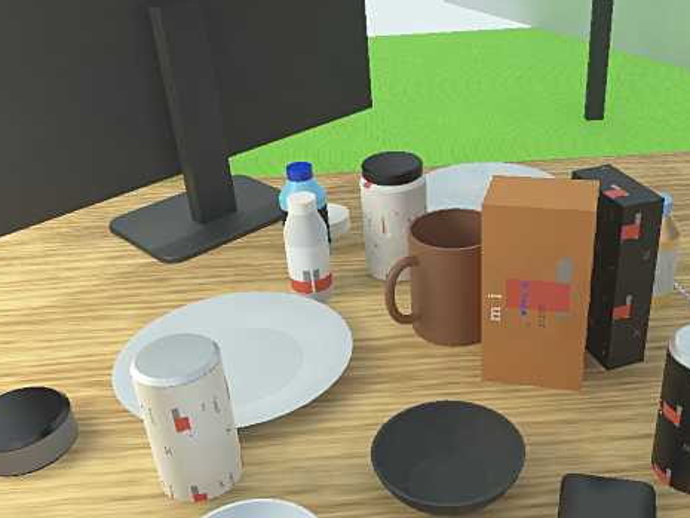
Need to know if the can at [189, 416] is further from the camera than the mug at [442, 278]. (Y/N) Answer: N
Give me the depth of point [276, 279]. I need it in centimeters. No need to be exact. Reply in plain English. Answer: It's about 94 cm away.
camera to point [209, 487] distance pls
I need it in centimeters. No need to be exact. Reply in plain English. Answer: Roughly 63 cm from the viewpoint.
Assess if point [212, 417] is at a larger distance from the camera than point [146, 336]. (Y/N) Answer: N
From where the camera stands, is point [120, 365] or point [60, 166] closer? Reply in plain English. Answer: The nearer one is point [120, 365].
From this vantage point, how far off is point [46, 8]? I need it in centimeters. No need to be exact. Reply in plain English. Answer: About 89 cm from the camera.
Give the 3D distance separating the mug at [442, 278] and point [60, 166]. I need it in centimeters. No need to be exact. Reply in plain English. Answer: Estimated: 47 cm.
